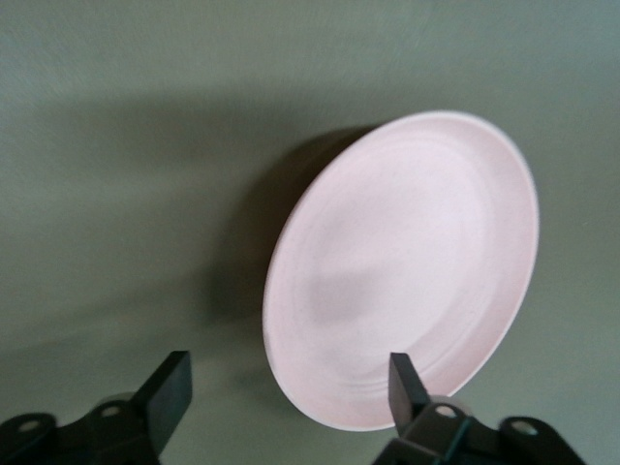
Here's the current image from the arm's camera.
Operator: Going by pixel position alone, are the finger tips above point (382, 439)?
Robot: Yes.
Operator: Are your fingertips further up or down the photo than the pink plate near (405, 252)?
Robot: In the photo, the fingertips appear further down.
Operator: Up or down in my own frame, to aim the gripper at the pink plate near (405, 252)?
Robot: Move up.
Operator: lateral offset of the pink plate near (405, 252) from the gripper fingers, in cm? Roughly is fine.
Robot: Roughly 7cm to the right.
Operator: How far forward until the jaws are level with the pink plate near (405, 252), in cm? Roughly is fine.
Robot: 9cm ahead.
